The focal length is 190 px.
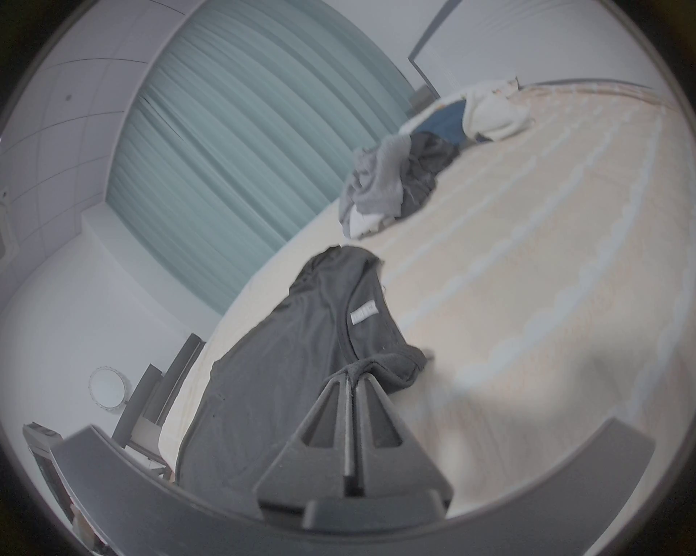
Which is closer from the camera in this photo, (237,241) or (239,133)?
(239,133)

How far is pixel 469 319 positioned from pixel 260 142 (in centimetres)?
180.3

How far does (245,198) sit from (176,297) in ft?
5.601

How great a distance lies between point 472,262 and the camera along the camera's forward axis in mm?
157

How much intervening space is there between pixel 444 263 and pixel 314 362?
183mm

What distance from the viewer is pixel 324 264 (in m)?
0.372

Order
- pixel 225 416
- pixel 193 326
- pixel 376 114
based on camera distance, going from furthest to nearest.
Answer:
pixel 193 326 > pixel 376 114 > pixel 225 416

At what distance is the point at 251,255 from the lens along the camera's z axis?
185.0 centimetres

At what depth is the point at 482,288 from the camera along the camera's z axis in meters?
0.134

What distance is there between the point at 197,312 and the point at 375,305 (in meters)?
2.853

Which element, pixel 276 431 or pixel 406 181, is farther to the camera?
pixel 406 181

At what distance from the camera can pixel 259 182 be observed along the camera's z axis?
144.3cm

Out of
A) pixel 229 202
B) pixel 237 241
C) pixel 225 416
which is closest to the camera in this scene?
pixel 225 416

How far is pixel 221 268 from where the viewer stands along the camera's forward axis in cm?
195.1

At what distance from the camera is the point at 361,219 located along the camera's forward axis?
1.142 ft

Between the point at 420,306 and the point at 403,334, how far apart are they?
32 mm

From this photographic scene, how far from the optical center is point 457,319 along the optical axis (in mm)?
134

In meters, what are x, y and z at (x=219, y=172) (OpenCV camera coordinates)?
(-1.175, -0.966, 1.362)

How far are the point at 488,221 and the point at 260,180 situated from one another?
174.9 centimetres

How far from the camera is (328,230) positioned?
65.5cm

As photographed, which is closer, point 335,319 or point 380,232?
point 335,319

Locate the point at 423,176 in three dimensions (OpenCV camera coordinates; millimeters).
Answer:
(150, -199, 324)

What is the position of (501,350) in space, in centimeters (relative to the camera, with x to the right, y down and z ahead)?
(9.9, 4.7, 9.5)
